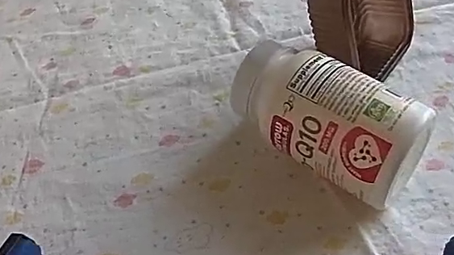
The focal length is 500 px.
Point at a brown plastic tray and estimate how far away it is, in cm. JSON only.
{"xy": [359, 1], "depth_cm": 22.7}
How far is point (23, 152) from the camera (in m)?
0.234
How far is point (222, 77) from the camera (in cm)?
26.5
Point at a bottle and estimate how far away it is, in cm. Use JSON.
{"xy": [318, 110], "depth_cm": 19.1}
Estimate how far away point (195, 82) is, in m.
0.263
